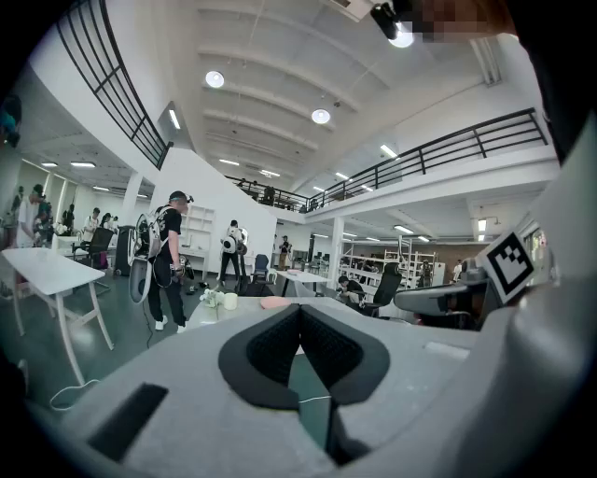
### Depth-wise, the spot at pixel (228, 229) or the spot at pixel (292, 105): which comes first?
the spot at pixel (228, 229)

### In the actual world, the spot at pixel (285, 151) is how far from the spot at pixel (210, 263) in feet?
around 21.1 feet

### closer to camera: the spot at pixel (210, 263) or the spot at pixel (285, 151)?
the spot at pixel (210, 263)

### The spot at pixel (334, 113) from the spot at pixel (292, 105), distance in feet?
around 5.4 feet

### Seen from the camera, which is farther off, the spot at pixel (215, 194) or the spot at pixel (198, 127)?
the spot at pixel (198, 127)

### How far back from the lens is the spot at pixel (334, 113) in feet?
around 14.6 feet

